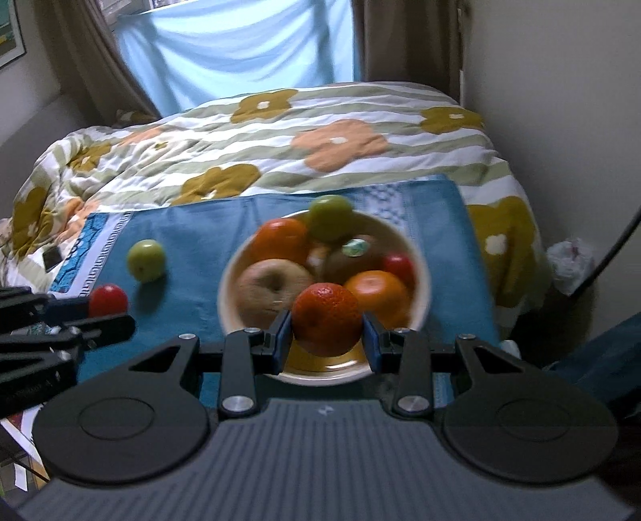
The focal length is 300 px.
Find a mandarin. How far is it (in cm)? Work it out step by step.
Pixel: (325, 314)
Endpoints: (327, 283), (327, 356)
Apparent size = 356 - 283 = 73 px
Actual size ≈ 3.2 cm
Depth = focal length · actual size / apparent size = 300 · 3.2 / 73 = 13.2 cm
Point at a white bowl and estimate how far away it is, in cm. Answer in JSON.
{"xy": [303, 368], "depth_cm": 24.1}
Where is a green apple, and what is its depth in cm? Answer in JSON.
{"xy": [145, 257], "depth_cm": 31.6}
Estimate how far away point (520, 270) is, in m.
0.513
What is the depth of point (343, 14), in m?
1.160
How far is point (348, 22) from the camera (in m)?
1.193
